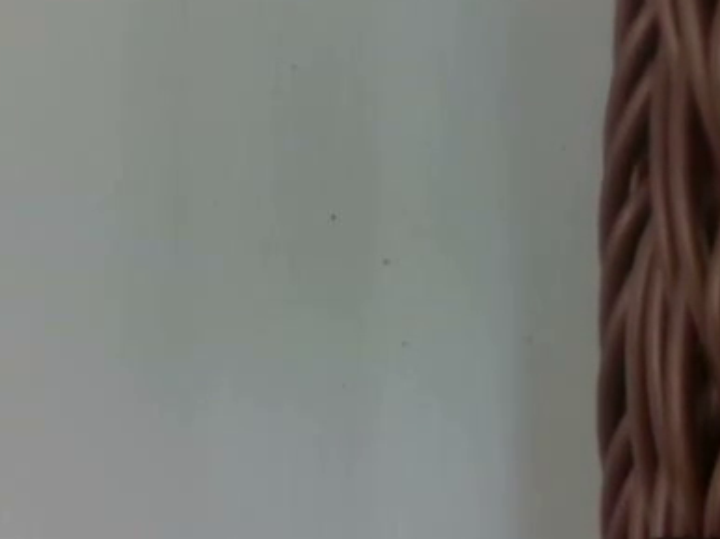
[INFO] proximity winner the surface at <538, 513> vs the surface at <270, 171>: The surface at <270, 171>.
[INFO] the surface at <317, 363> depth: 23.4 cm.
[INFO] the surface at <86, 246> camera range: 20.9 cm.
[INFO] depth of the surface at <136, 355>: 21.5 cm.
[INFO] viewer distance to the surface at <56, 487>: 21.1 cm.
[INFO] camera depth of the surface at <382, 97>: 23.3 cm.
